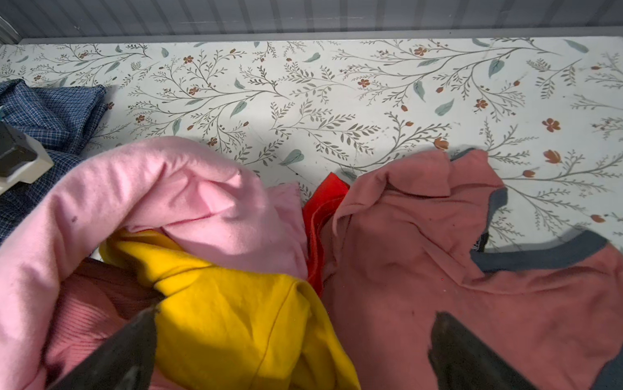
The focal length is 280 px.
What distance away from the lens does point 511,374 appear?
0.074m

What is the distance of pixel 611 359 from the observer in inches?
9.03

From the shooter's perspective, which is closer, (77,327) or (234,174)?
(77,327)

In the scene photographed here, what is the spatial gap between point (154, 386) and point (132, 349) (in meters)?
0.065

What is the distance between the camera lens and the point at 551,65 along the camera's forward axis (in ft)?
1.129

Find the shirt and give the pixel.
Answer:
(41,116)

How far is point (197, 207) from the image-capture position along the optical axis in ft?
0.688

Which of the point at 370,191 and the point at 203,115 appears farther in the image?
the point at 203,115

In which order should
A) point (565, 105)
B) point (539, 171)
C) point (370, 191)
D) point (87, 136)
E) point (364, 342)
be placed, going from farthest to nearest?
point (87, 136), point (565, 105), point (539, 171), point (370, 191), point (364, 342)

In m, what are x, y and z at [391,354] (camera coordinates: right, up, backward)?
(0.057, -0.107, -0.216)

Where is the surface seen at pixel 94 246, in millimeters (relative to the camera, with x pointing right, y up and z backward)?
(-130, -28, -162)

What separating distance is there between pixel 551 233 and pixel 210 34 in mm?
570

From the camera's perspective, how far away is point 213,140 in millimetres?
369

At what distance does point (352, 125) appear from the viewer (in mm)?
348

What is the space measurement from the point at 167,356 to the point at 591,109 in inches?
17.72

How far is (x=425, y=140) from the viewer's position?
327 millimetres

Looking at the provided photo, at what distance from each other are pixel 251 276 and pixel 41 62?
0.661 m

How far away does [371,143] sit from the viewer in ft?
1.098
